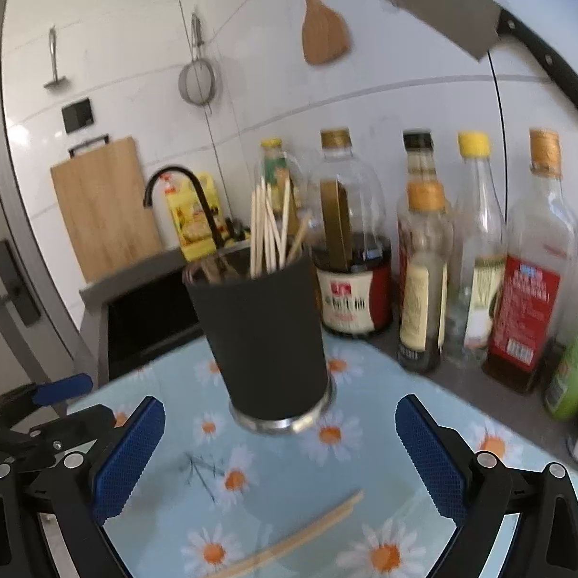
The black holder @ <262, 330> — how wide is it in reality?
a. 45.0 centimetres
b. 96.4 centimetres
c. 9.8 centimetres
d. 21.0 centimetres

c

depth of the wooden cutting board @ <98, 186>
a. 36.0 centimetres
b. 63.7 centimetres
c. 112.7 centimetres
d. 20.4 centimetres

b

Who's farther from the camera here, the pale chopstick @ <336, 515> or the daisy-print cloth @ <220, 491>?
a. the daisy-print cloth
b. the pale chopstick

a

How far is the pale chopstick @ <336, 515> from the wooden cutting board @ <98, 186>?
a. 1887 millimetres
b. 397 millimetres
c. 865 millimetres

c

